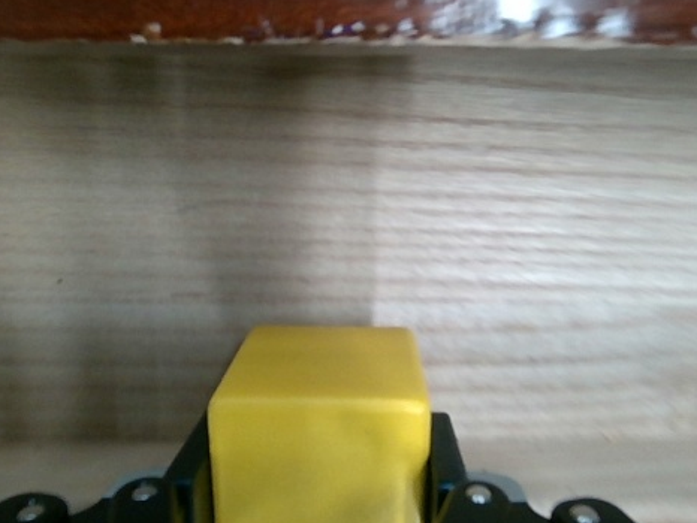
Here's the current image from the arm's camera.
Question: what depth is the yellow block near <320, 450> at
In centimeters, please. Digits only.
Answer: 13.2

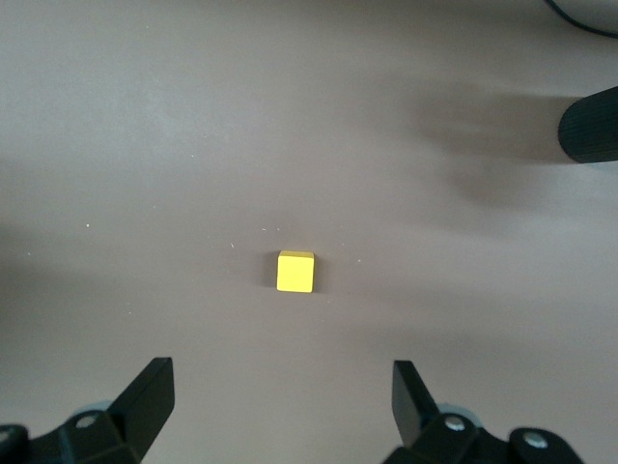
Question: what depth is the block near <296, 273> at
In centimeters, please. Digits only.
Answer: 51.6

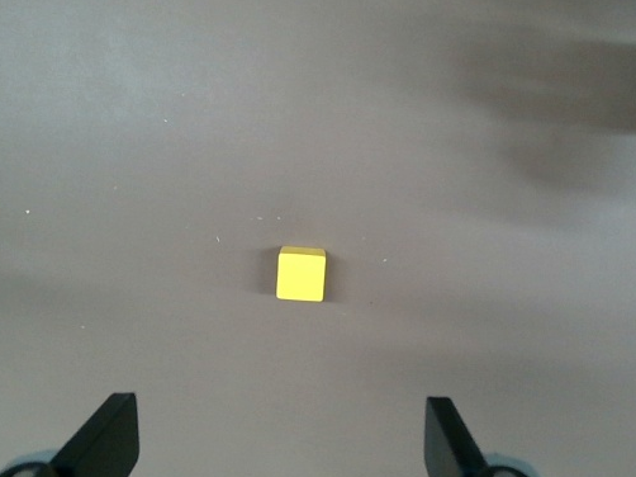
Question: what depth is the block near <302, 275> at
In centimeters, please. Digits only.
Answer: 51.5

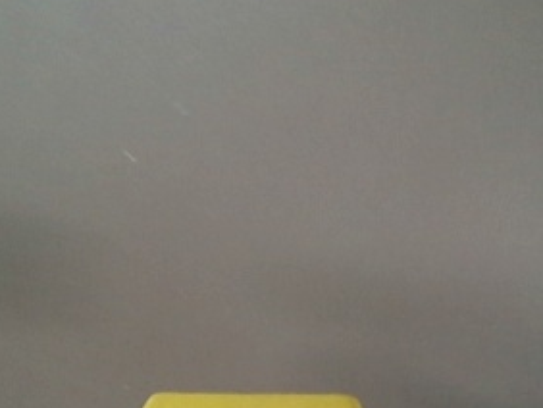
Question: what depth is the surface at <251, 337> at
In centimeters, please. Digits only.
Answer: 38.2

